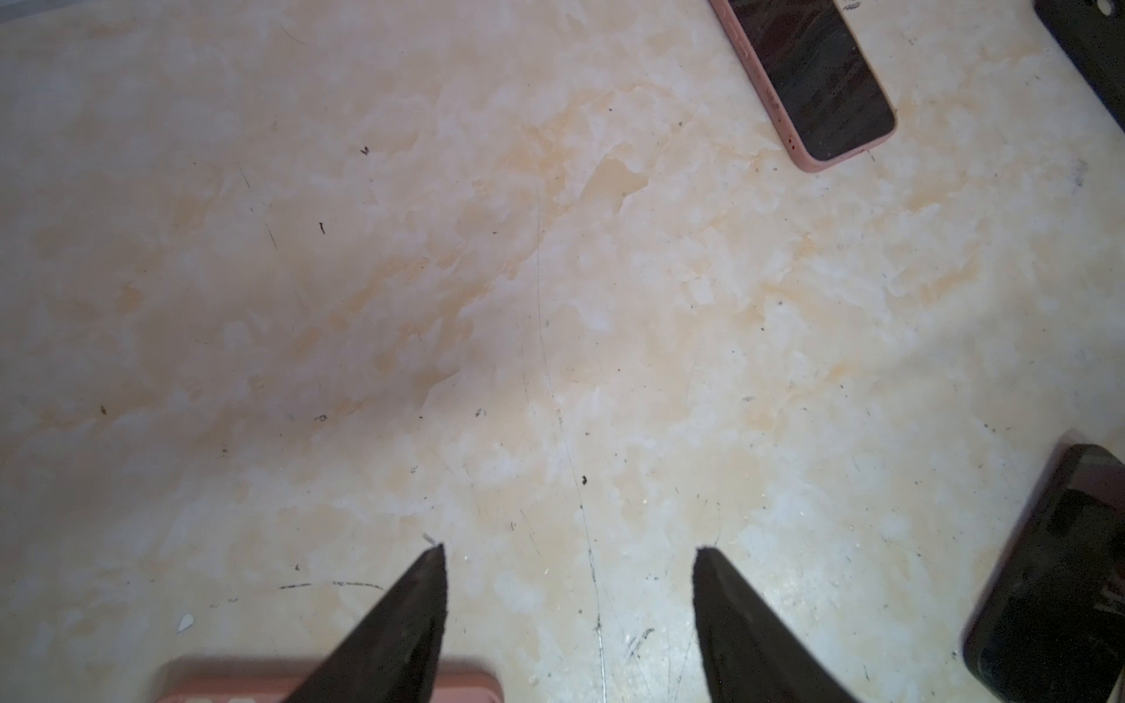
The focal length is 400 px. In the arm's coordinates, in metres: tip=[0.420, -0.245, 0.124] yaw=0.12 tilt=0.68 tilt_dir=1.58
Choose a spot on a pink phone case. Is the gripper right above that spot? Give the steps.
Pink phone case: pixel (810, 164)
Where the gripper would land: (546, 502)
Error right in the picture ≈ 0.160 m
Error up in the picture ≈ 0.183 m
Picture right, in the arm's axes = (cos(yaw), sin(yaw)) = (cos(0.12), sin(0.12)) = (0.993, 0.120)
Picture up, in the arm's axes = (-sin(yaw), cos(yaw)) = (-0.120, 0.993)
Move = error right × picture right + error up × picture up = 0.160 × (0.993, 0.120) + 0.183 × (-0.120, 0.993) = (0.137, 0.201) m
Target = tip + move = (0.420, -0.245) + (0.137, 0.201) = (0.557, -0.044) m
Distance to move = √(0.137² + 0.201²) = 0.243 m
Lined up (within 0.02 m)? 0.243 ≥ 0.02, so no
